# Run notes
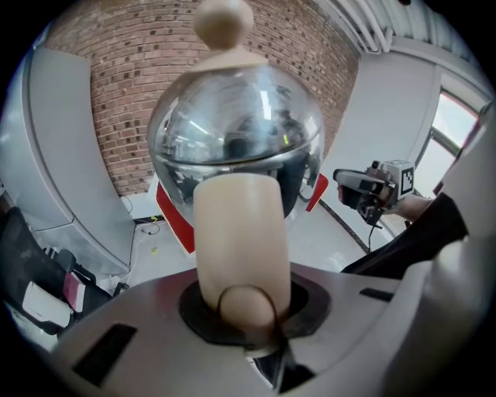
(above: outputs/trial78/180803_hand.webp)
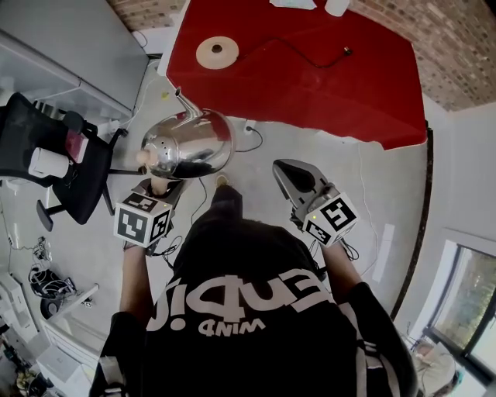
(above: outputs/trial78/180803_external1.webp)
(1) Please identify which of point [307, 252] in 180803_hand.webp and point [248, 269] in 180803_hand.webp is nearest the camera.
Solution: Point [248, 269] in 180803_hand.webp.
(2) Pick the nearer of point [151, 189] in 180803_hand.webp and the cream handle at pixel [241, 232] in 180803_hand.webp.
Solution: The cream handle at pixel [241, 232] in 180803_hand.webp.
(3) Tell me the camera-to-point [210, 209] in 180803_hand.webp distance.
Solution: 7cm.
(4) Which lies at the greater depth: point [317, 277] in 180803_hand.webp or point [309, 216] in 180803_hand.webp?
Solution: Point [309, 216] in 180803_hand.webp.
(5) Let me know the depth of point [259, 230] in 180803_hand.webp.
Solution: 6cm.
